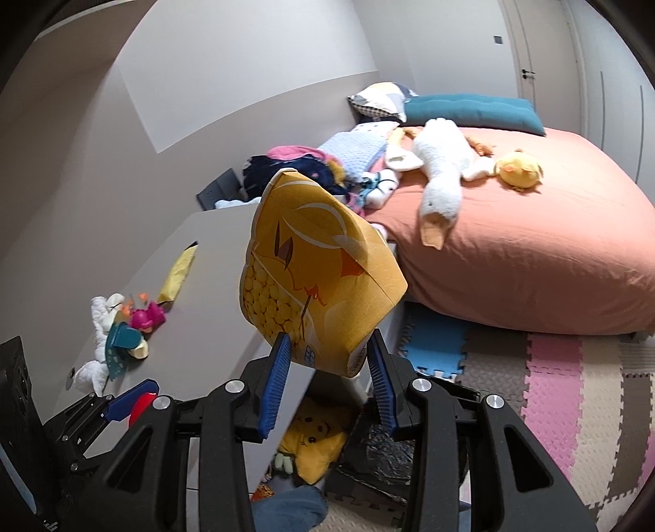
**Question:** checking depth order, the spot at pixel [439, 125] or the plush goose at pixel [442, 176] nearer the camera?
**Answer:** Of the spot at pixel [439, 125] and the plush goose at pixel [442, 176], the shallower in depth is the plush goose at pixel [442, 176].

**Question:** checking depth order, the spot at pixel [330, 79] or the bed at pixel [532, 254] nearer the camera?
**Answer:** Of the spot at pixel [330, 79] and the bed at pixel [532, 254], the shallower in depth is the bed at pixel [532, 254].

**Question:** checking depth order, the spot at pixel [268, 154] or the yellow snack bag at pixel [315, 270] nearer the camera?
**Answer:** Of the spot at pixel [268, 154] and the yellow snack bag at pixel [315, 270], the shallower in depth is the yellow snack bag at pixel [315, 270].

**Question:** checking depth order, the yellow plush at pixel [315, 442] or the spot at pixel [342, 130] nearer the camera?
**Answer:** Of the yellow plush at pixel [315, 442] and the spot at pixel [342, 130], the shallower in depth is the yellow plush at pixel [315, 442].

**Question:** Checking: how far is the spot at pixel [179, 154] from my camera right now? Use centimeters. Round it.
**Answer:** The distance from the camera to the spot at pixel [179, 154] is 57 centimeters.

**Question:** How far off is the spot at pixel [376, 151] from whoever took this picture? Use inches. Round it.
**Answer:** From where the picture was taken, the spot at pixel [376, 151] is about 38 inches away.

